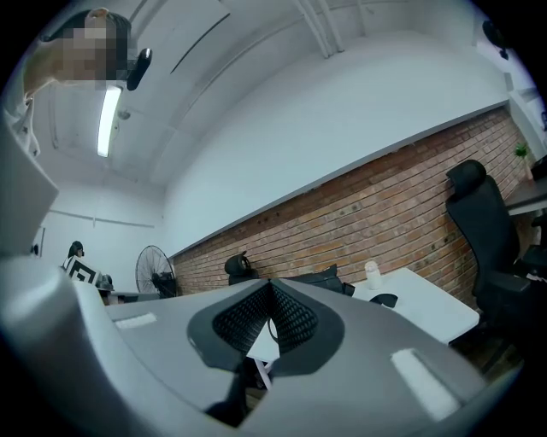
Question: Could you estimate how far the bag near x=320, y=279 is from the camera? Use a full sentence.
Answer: From the lens, the bag near x=320, y=279 is about 0.480 meters away.

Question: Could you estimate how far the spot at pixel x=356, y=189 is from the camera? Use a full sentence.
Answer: From the lens, the spot at pixel x=356, y=189 is about 0.740 meters away.

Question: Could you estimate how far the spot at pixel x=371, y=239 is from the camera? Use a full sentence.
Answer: From the lens, the spot at pixel x=371, y=239 is about 0.658 meters away.

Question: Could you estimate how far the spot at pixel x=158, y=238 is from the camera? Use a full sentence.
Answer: From the lens, the spot at pixel x=158, y=238 is about 2.089 meters away.

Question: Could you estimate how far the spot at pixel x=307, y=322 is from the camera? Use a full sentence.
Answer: From the lens, the spot at pixel x=307, y=322 is about 0.062 meters away.

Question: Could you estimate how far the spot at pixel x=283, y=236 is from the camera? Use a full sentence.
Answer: From the lens, the spot at pixel x=283, y=236 is about 0.973 meters away.

